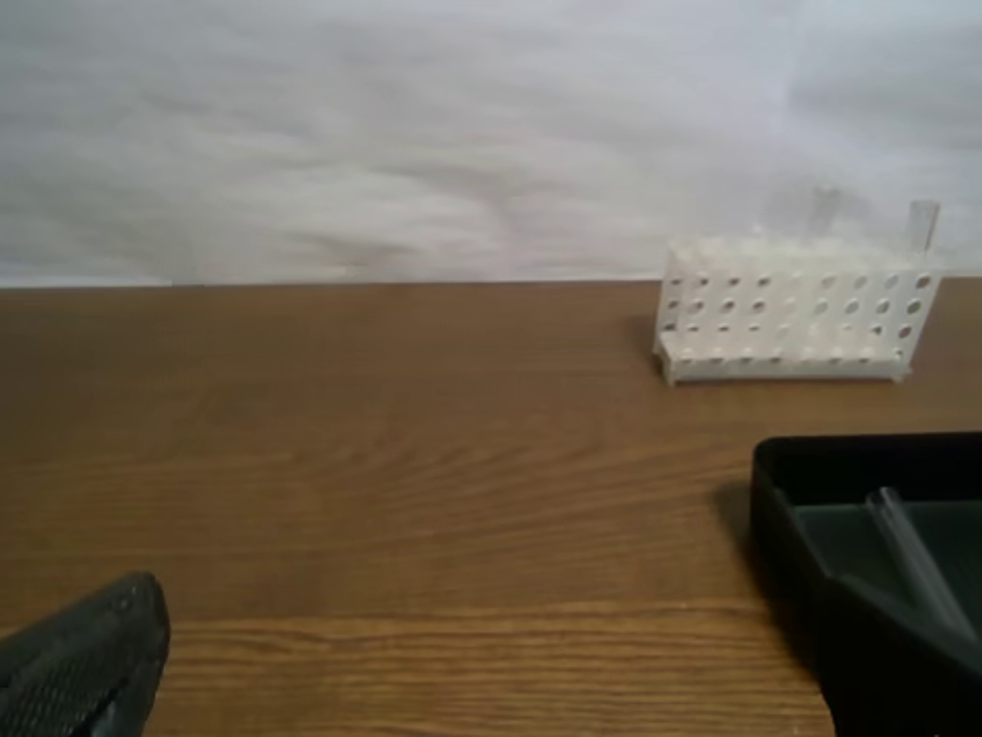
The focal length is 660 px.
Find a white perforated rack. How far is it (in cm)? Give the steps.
Pixel: (807, 308)
Edge pixels: (661, 293), (935, 291)
Apparent span = √((935 - 661)² + (293 - 291)²) = 274 px
Physical span ≈ 18.6 cm
Depth = focal length · physical span / apparent span = 660 · 18.6 / 274 = 44.8 cm
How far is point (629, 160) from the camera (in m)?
0.589
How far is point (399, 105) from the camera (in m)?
0.557
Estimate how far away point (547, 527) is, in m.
0.358
